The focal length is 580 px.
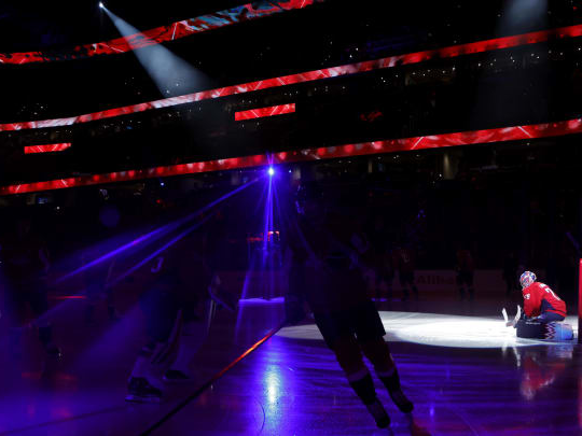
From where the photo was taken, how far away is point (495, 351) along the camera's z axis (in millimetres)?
7154

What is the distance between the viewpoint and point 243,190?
24.3m

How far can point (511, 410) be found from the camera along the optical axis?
14.2 ft

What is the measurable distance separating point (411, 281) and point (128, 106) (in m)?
16.9

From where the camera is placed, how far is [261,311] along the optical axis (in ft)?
41.4

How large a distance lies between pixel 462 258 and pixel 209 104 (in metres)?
14.4

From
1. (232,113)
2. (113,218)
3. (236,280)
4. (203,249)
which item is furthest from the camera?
(232,113)

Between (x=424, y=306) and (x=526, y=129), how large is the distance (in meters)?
7.33

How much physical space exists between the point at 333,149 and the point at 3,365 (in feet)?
53.9

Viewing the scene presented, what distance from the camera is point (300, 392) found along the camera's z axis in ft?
16.5

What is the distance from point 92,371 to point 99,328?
4.15 meters

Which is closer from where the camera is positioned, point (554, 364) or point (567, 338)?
point (554, 364)

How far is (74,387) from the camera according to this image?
547 cm

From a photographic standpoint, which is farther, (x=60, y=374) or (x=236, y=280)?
(x=236, y=280)

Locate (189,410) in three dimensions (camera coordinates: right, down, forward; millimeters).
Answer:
(-791, 1497, 4462)

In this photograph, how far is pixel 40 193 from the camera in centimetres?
2958

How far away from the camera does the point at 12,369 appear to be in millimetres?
6453

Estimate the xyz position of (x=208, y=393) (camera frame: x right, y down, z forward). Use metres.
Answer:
(-0.72, 1.53, 5.02)

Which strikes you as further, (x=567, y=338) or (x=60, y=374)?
(x=567, y=338)

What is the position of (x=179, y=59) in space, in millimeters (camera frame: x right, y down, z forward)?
(-4748, -6741, 24466)

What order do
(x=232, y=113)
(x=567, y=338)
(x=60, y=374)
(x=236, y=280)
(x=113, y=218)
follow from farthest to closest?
(x=232, y=113) → (x=236, y=280) → (x=113, y=218) → (x=567, y=338) → (x=60, y=374)

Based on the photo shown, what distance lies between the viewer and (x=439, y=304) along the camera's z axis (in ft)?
48.4

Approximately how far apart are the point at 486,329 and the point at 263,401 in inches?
224
